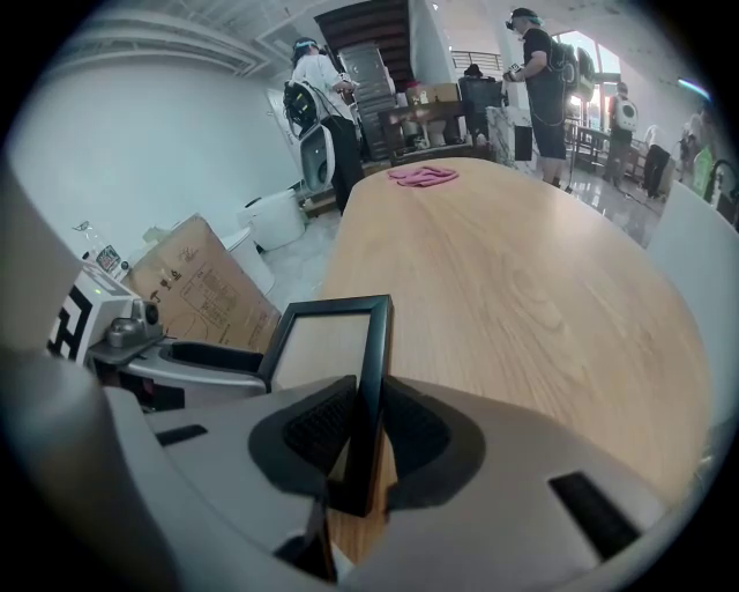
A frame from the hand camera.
Q: How far away from the viewer does the desk seen at (520, 267) sit in m? Answer in a sentence.
A: The camera is separated from the desk seen at (520, 267) by 0.141 metres.
Q: I need to know: is the surface at (410, 337) nearer the camera than the surface at (218, 298) is? (yes/no)
A: Yes.
Q: distance from the surface at (244, 174) to the desk seen at (520, 267) in m? Answer in a sentence.
A: Between the surface at (244, 174) and the desk seen at (520, 267), the distance is 2.516 metres.
Q: So how far away from us is the surface at (286, 146) in this picture in m? Answer in a sentence.
A: The photo places the surface at (286, 146) at a depth of 2.395 metres.
Q: I'm wondering how far the surface at (472, 309) is from the surface at (410, 337). [m] Answer in a sentence.
A: As the crow flies, the surface at (410, 337) to the surface at (472, 309) is 0.057 metres.
